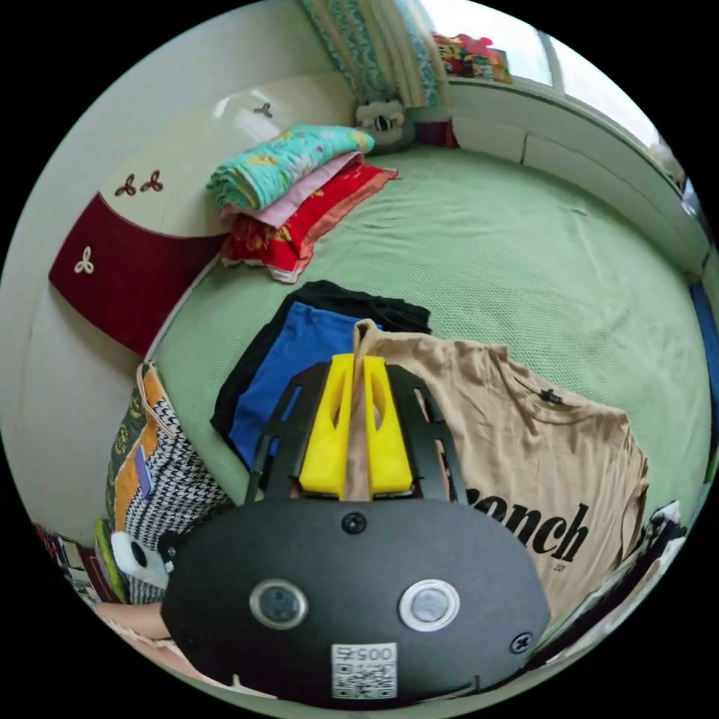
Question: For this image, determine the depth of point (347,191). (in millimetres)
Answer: Roughly 529 mm from the viewpoint.

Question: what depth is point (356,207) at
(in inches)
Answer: Maybe 22 in.

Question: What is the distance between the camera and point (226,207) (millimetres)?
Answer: The camera is 464 mm from point (226,207).

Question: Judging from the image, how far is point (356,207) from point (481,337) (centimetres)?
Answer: My estimate is 57 cm.

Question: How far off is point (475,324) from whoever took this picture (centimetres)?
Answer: It's 31 cm away.

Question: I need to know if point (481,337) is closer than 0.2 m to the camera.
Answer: No.

